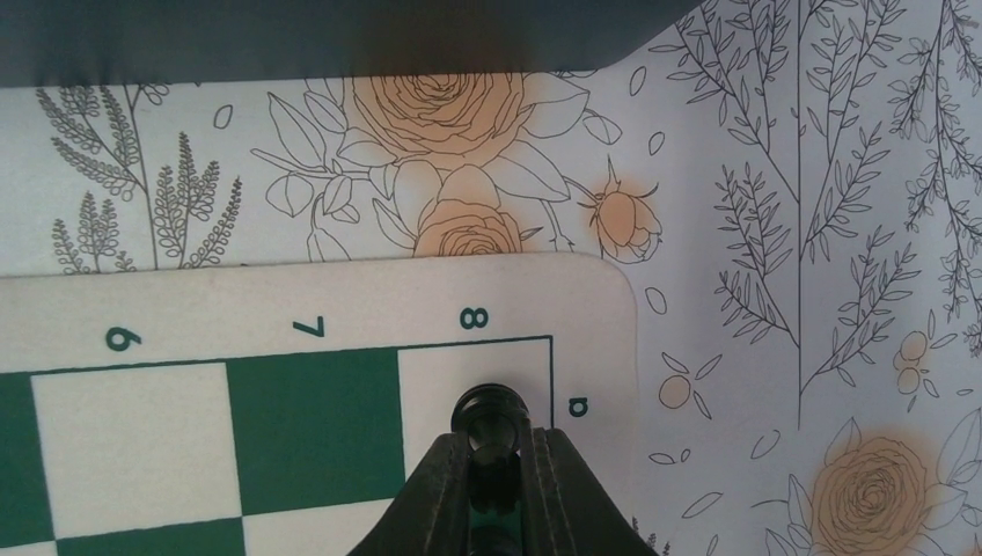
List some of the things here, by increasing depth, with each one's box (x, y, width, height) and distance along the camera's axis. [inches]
dark gray box: [0, 0, 698, 87], 3.0 in
green white chessboard: [0, 255, 637, 301], 4.4 in

